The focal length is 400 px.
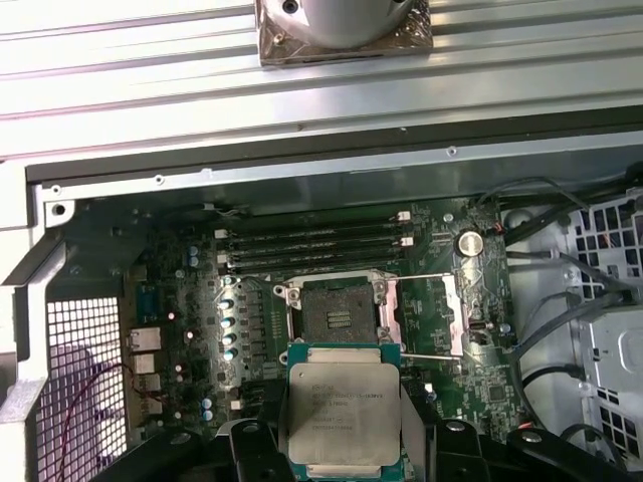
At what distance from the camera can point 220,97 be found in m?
0.366

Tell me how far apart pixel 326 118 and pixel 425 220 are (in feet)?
0.420

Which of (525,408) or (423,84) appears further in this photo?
(423,84)

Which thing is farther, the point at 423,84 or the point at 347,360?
the point at 423,84

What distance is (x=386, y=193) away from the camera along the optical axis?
29.3cm

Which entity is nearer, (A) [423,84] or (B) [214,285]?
(B) [214,285]

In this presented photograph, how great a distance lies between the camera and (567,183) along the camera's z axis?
12.13 inches

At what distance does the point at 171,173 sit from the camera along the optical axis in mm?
188

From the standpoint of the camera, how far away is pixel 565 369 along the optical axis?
0.325 metres

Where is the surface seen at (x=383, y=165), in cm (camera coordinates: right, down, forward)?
(3.0, -3.8, 18.6)

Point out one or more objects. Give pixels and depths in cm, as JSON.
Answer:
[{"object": "cpu", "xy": [344, 410], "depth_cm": 15.5}, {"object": "green circuit board", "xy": [192, 302], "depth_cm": 33.0}]

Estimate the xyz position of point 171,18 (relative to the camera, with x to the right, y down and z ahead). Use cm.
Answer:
(-14.0, -21.4, 37.3)

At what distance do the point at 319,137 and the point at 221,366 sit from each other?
0.719ft

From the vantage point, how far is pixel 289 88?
1.201 feet

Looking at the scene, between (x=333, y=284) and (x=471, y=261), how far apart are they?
11.6cm

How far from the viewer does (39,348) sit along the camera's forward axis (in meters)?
0.199

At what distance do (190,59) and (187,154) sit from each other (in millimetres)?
231

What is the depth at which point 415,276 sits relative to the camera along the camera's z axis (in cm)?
32.8
